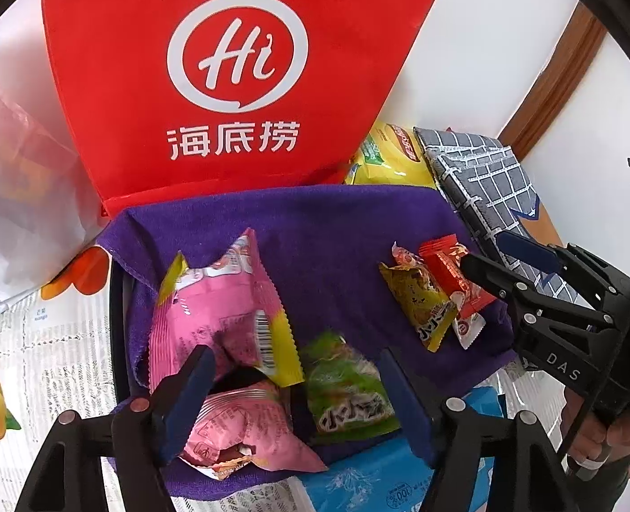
Which one's further back, pixel <197, 227> or pixel <373, 245>?
A. pixel <373, 245>
B. pixel <197, 227>
Answer: A. pixel <373, 245>
Can you estimate how far pixel <179, 203> is from pixel <528, 219>?
A. 10.9 cm
B. 49.6 cm
C. 23.2 cm
D. 5.1 cm
Answer: B. 49.6 cm
Depth to pixel <179, 203>, please.
A. 11.2 cm
B. 20.1 cm
C. 6.2 cm
D. 3.5 cm
Answer: B. 20.1 cm
